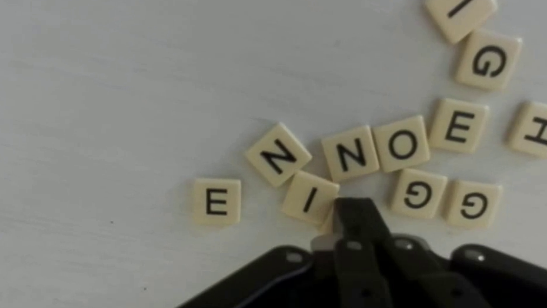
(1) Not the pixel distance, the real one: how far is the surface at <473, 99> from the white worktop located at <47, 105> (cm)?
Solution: 15.6
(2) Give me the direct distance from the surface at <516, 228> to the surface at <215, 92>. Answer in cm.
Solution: 13.5
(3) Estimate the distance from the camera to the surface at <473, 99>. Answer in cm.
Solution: 16.0
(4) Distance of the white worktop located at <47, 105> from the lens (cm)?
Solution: 15.9
